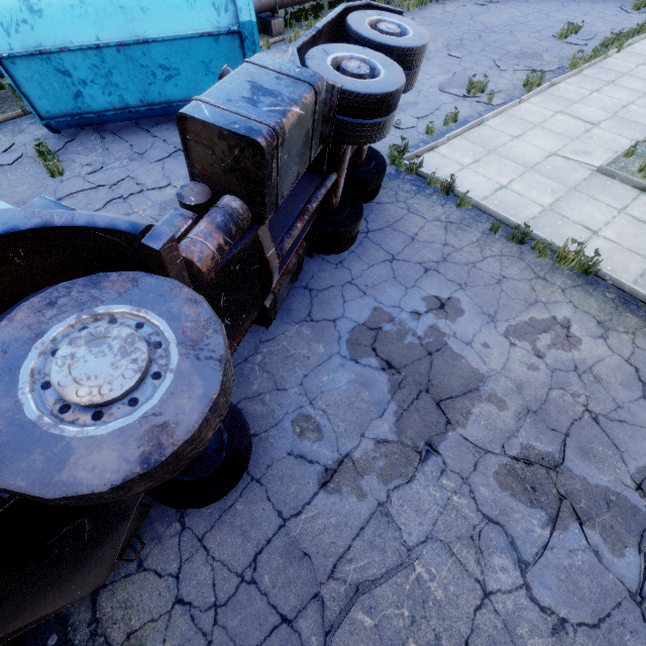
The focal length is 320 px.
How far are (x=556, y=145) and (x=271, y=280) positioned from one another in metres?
8.45

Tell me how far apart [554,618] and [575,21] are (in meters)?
19.8

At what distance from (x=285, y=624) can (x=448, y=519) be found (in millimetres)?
1973

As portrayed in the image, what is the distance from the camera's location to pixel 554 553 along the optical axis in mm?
3379

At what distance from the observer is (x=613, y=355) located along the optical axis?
469 centimetres

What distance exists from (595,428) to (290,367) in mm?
4055

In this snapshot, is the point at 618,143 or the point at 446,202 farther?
the point at 618,143

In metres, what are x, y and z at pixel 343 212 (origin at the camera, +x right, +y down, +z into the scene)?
(0.37, -1.98, 5.79)

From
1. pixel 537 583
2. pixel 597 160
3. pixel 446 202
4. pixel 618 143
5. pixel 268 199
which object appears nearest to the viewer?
pixel 268 199

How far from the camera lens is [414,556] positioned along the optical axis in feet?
11.3

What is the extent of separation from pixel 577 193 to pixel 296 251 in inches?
248

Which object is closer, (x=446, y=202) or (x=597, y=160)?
(x=446, y=202)

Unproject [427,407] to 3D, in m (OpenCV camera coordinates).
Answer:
(1.38, 1.11, 4.26)

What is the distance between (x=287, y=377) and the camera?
4629mm

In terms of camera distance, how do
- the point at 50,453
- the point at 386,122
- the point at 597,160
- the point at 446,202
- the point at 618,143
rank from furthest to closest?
1. the point at 618,143
2. the point at 597,160
3. the point at 446,202
4. the point at 386,122
5. the point at 50,453

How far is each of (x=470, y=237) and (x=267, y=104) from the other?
471cm

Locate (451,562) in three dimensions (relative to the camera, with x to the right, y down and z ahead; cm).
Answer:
(135, 252, 339)

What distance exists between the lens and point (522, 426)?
4.12 m

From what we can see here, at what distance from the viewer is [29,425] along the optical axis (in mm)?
1514

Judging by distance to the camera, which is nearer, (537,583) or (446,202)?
(537,583)

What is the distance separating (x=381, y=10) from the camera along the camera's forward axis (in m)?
5.15

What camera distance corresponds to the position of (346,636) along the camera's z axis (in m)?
3.02

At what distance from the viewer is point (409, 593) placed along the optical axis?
10.6 feet
